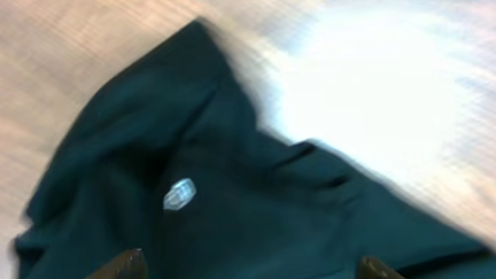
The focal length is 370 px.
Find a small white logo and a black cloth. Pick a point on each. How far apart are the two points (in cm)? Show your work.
Small white logo: at (180, 193), depth ≈ 29.1 cm
Black cloth: at (253, 255), depth ≈ 29.7 cm
Offset in the image plane ≈ 7.6 cm
Depth offset = 29.7 - 29.1 = 0.6 cm
Total distance = √(offset in the image plane² + depth offset²) = √(7.6² + 0.6²) = 7.6 cm
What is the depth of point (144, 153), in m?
0.280
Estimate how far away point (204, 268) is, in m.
0.293
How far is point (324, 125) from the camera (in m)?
0.301
